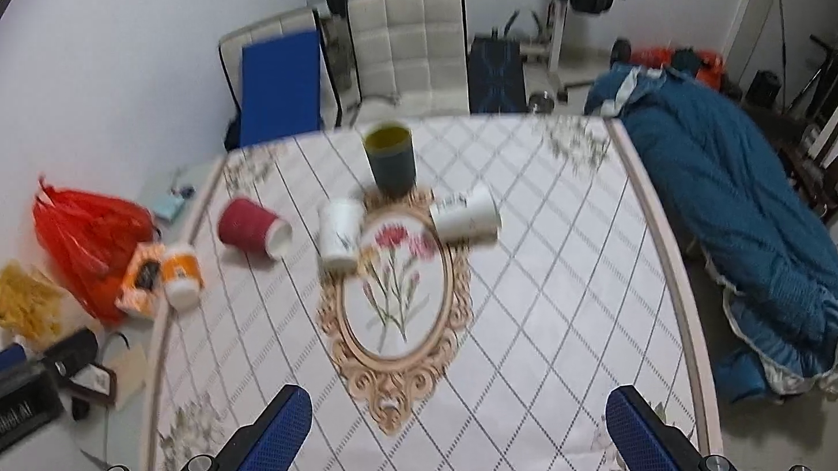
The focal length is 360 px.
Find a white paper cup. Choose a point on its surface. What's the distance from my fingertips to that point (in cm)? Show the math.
Where the fingertips would meet: at (462, 382), depth ~ 12.9 cm
White paper cup: at (468, 215), depth ~ 49.4 cm
Forward = object depth - fingertip depth = 49.4 - 12.9 = 36.5 cm
Right of the fingertips ~ 1.2 cm
Down from the fingertips ~ -13.4 cm
Total distance = sqrt(forward**2 + right**2 + down**2) = sqrt(36.5**2 + 1.2**2 + (-13.4)**2) = 38.9 cm
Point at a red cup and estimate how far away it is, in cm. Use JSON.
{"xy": [251, 229], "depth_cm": 48.3}
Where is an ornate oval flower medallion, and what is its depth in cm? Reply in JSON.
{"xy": [392, 320], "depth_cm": 48.6}
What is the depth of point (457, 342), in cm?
47.0
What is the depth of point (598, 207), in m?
0.57
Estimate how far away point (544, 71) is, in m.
1.99
